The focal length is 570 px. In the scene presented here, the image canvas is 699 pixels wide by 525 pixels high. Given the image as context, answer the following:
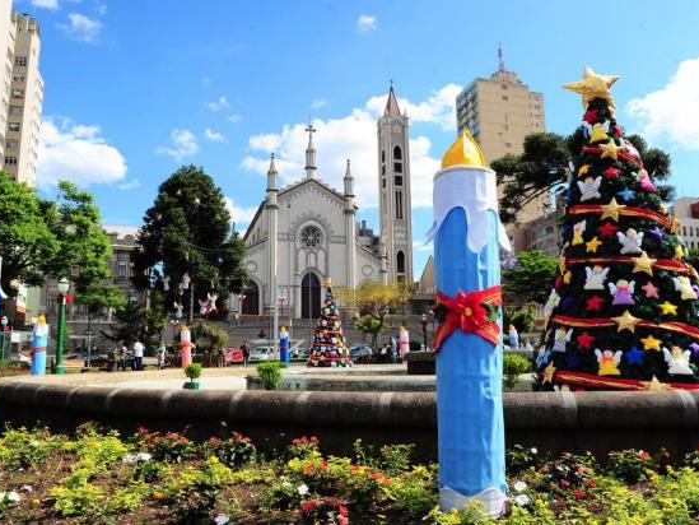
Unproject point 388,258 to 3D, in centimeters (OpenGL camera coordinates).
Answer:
(429, 49, -6184)

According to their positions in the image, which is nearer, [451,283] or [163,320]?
[451,283]

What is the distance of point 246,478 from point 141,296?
55.2 metres

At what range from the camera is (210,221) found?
43954mm

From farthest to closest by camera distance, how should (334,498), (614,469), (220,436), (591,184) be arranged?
(591,184) → (220,436) → (614,469) → (334,498)

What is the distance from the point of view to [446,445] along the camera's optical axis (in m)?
4.01

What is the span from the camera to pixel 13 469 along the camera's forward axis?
5550 mm

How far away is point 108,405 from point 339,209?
5205cm

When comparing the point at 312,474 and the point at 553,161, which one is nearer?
the point at 312,474

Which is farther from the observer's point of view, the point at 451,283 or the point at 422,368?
the point at 422,368

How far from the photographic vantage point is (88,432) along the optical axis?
6.76 m

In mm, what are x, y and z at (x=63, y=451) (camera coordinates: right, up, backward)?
(-3209, -2116, -6275)

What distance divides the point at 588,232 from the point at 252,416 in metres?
5.03

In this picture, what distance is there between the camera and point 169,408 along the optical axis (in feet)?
21.1

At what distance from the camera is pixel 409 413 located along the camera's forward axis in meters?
5.41

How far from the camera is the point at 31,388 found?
324 inches

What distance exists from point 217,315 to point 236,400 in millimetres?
41474

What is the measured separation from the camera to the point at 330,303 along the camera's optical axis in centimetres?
2218

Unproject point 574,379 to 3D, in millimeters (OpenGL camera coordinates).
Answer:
(2732, -1413, -6922)

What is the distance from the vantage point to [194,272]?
134 feet

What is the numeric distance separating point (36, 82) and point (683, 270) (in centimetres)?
7086

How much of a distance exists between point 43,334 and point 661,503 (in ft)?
57.3

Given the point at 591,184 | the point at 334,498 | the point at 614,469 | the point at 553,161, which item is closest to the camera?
the point at 334,498
